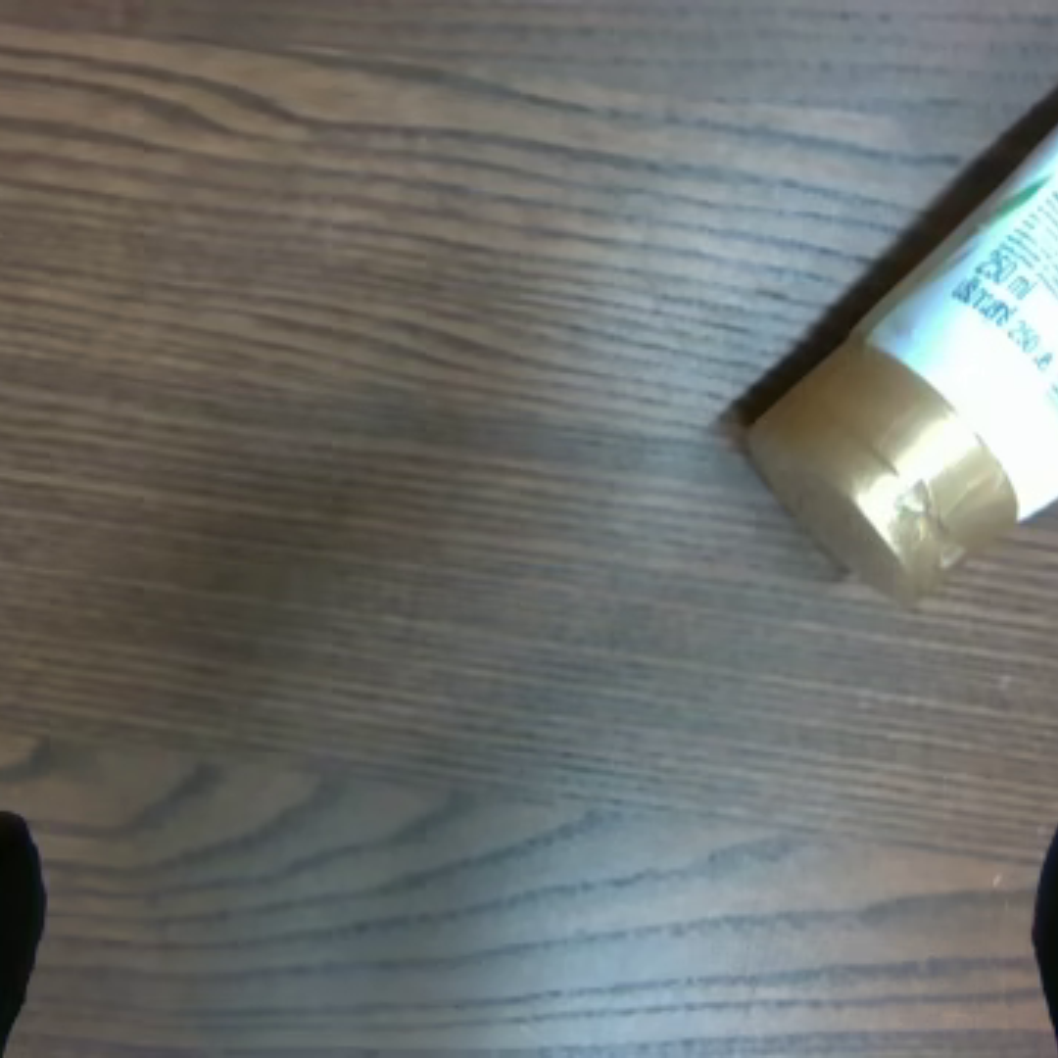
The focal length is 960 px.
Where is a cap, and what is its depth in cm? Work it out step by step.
Position in the image: (877, 465)
Opposite edges: (802, 380), (959, 559)
Size in the image = √((959 - 802)² + (559 - 380)²) = 238 px
True size ≈ 4.5 cm
Distance from the camera = focal length · true size / size in the image = 960 · 4.5 / 238 = 18.2 cm
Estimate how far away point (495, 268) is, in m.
0.212
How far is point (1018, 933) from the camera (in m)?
0.234
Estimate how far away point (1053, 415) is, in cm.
16.8
